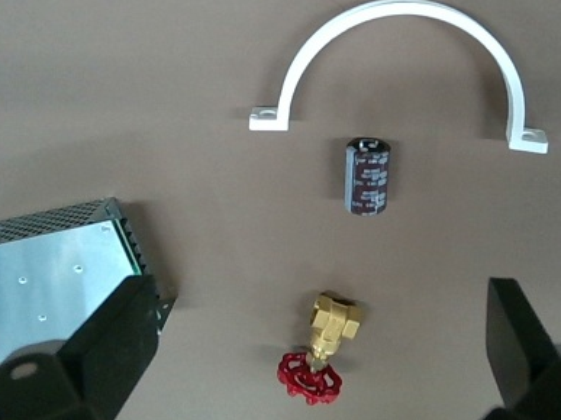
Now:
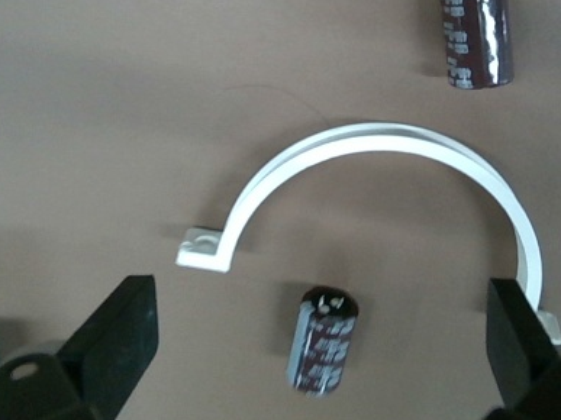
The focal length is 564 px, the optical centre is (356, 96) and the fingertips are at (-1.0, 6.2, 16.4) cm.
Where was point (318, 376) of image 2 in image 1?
[368, 199]
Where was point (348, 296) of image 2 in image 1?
[381, 140]
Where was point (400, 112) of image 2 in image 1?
out of view
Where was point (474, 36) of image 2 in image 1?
out of view
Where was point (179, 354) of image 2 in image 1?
[260, 209]
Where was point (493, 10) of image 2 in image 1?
out of view
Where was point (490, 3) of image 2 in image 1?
out of view
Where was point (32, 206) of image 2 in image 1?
[133, 113]
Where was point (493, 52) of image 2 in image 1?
out of view
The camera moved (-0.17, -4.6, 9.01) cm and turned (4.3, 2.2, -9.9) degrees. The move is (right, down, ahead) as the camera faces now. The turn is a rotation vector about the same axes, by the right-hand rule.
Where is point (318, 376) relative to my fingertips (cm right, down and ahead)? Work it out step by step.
Same point in image 1: (368, 199)
Lens distortion: small
Without the rotation = (368, 199) rotated by (-4.3, -2.2, 9.9) degrees = (325, 242)
Disparity in y = 242 − 376 = -134 px
Pixels from centre = 242 − 96 = 146 px
Depth = (focal length × move down − pixels from centre × move ahead) ÷ disparity = (564 × (-4.6) − 146 × 9.01) ÷ (-134) = (-2594.4 − 1315.46) ÷ (-134) = -3909.86 ÷ (-134) = 29.2 cm
Right of the camera ≈ -2.0 cm
Down from the camera ≈ 14.7 cm
From the fingertips = (right, down, depth) − fingertips = (-2.0, 14.7, 29.2) − (-1.0, 6.2, 16.4) = (-1.0, 8.5, 12.8) cm
If I closed now, would that point be between the fingertips? no
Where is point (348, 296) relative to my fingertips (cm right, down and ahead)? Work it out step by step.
Same point in image 1: (381, 140)
Lens distortion: small
Without the rotation = (381, 140) rotated by (-4.3, -2.2, 9.9) degrees = (348, 184)
Disparity in y = 184 − 296 = -112 px
Pixels from centre = 184 − 96 = 88 px
Depth = (focal length × move down − pixels from centre × move ahead) ÷ disparity = (564 × (-4.6) − 88 × 9.01) ÷ (-112) = (-2594.4 − 792.88) ÷ (-112) = -3387.28 ÷ (-112) = 30.2 cm
Right of the camera = (x − centre x) × depth ÷ focal length = (348 − 356) × 30.2 ÷ 564 = -0.4 cm
Down from the camera = (y − centre y) × depth ÷ focal length = (296 − 96) × 30.2 ÷ 564 = 10.7 cm
From the fingertips = (right, down, depth) − fingertips = (-0.4, 10.7, 30.2) − (-1.0, 6.2, 16.4) = (0.6, 4.5, 13.8) cm
If I closed now, would that point be between the fingertips? no
